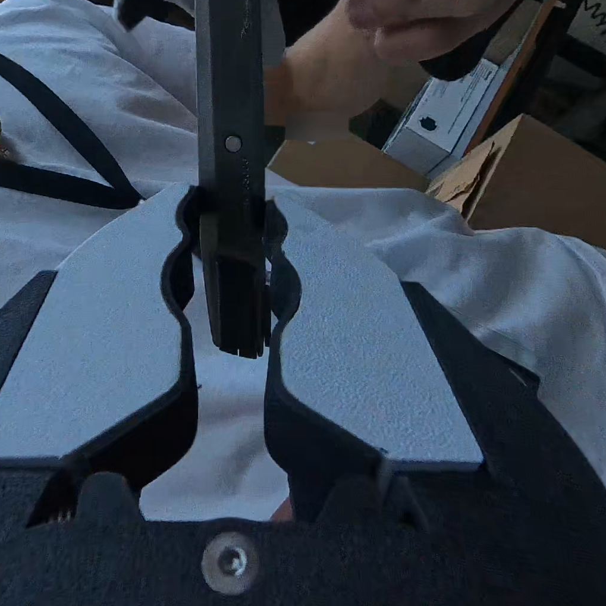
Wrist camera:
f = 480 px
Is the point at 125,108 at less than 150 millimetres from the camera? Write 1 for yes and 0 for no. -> 0
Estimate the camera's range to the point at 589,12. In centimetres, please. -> 247.3 centimetres.
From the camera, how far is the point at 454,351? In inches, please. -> About 3.3 inches.
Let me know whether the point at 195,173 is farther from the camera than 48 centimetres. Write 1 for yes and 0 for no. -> 0
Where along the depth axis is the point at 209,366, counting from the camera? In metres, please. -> 0.271 metres, roughly.
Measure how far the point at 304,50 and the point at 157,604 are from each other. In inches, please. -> Looks like 12.7 inches.
